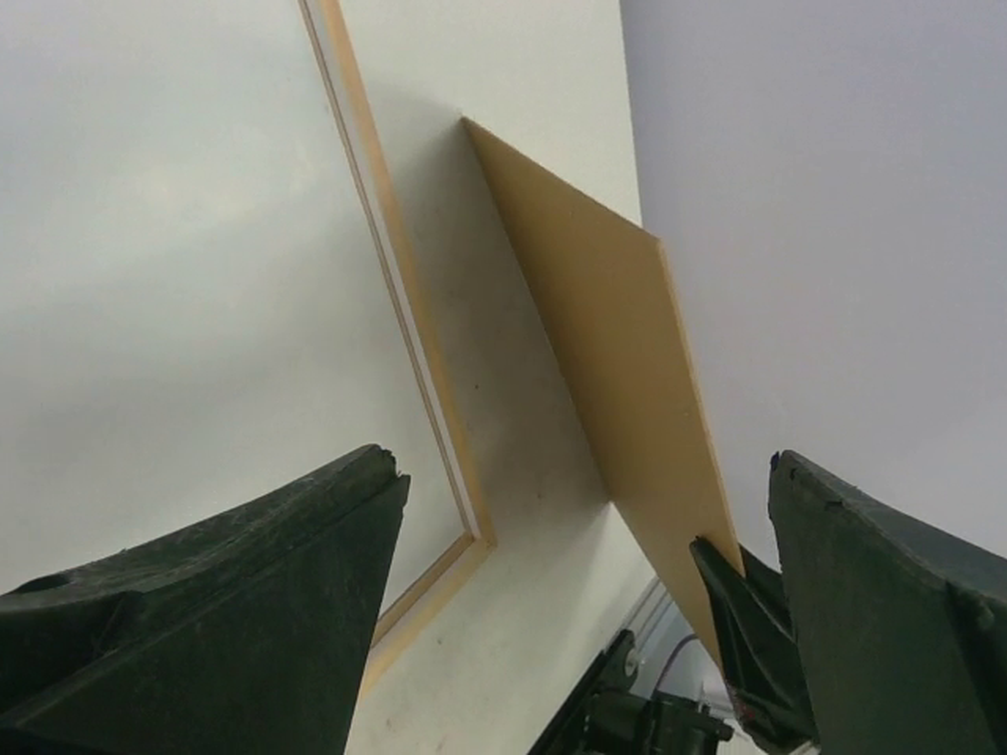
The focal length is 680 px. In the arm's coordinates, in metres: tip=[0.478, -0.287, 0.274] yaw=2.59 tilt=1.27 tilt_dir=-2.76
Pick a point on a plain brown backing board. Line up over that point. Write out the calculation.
Plain brown backing board: at (609, 255)
Spot straight below the gripper: (29, 421)
Error right in the picture ~ 0.151 m
Error up in the picture ~ 0.075 m
Picture right, in the arm's axes = (cos(yaw), sin(yaw)) = (cos(2.59), sin(2.59)) = (-0.852, 0.524)
Picture up, in the arm's axes = (-sin(yaw), cos(yaw)) = (-0.524, -0.852)
Move = error right * picture right + error up * picture up = 0.151 * (-0.852, 0.524) + 0.075 * (-0.524, -0.852) = (-0.168, 0.015) m
New position = tip + move = (0.478, -0.287) + (-0.168, 0.015) = (0.310, -0.272) m
Length of the move = sqrt((-0.168)**2 + 0.015**2) = 0.169 m
Already lined up (within 0.02 m)? 0.169 >= 0.02, so no
